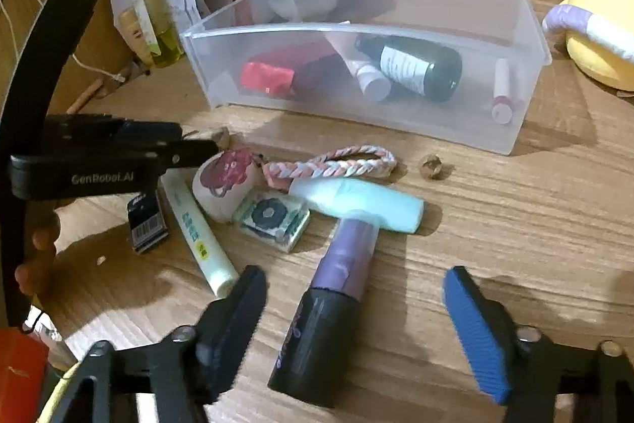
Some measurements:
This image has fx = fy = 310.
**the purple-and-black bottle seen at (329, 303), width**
2.4 cm

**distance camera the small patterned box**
15.6 cm

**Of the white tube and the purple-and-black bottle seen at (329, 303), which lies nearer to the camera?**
the purple-and-black bottle

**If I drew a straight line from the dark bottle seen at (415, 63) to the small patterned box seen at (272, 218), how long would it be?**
11.4 cm

